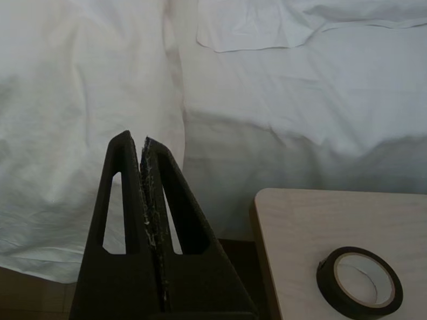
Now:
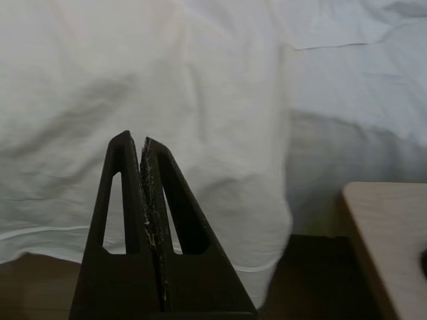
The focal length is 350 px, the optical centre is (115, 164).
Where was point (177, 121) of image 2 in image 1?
[64, 124]
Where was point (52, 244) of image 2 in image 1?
out of view
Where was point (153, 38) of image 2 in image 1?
[41, 40]
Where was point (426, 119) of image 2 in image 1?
[343, 125]
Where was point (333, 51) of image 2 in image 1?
[253, 54]
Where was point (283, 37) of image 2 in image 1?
[205, 39]
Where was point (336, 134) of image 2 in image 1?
[252, 138]
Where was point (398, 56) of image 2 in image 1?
[318, 61]
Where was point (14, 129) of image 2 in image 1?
out of view
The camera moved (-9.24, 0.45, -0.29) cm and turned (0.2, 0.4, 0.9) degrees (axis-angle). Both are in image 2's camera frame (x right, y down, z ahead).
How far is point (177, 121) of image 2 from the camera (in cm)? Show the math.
Match in image 1: (64, 124)
Lens distortion: small
Without the rotation = (64, 124) rotated by (-0.2, -0.4, -0.9) degrees = (61, 126)
Shift in x = 61 − 177 = -116 px
Pixels from centre = 61 − 115 = -54 px
Depth = (focal length × move right − pixels from centre × move ahead) / shift = (350 × (-9.24) − (-54) × (-0.29)) / (-116) = (-3234 − 15.66) / (-116) = -3249.66 / (-116) = 28.0 cm
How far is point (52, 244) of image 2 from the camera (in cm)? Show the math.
Match in image 1: out of view, so can't triangulate
Estimated depth ≈ 36.7 cm
